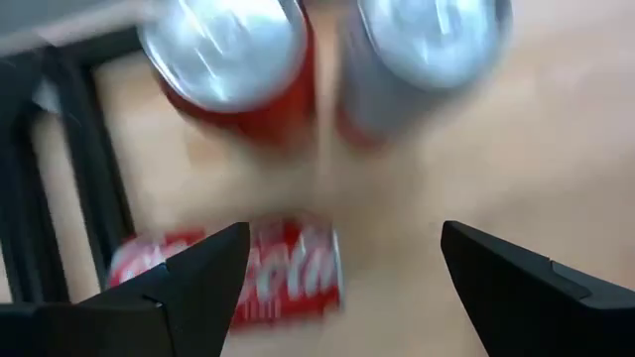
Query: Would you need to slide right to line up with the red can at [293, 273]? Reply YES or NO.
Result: NO.
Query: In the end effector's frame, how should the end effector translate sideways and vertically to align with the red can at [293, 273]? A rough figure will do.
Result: Left 0.02 meters and down 0.04 meters.
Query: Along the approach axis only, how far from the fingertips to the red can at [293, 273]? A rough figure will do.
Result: 0.04 meters.
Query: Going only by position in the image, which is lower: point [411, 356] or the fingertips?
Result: Point [411, 356].
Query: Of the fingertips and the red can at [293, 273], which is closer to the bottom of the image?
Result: The red can at [293, 273].
